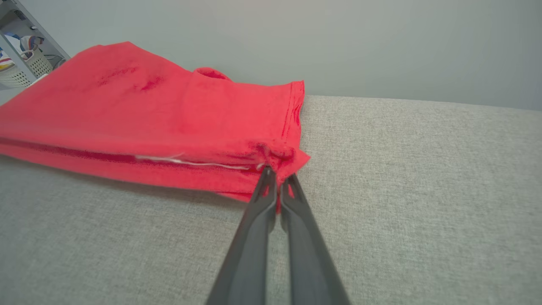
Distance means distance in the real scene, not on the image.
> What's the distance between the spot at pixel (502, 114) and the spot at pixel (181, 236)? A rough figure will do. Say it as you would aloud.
thirty-two centimetres
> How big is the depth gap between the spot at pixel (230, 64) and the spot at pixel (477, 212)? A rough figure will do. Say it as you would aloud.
twenty-nine centimetres
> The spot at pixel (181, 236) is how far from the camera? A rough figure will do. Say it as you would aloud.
fifteen centimetres
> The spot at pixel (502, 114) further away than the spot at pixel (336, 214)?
yep
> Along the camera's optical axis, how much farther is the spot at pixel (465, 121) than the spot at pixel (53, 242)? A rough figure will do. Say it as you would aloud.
five centimetres
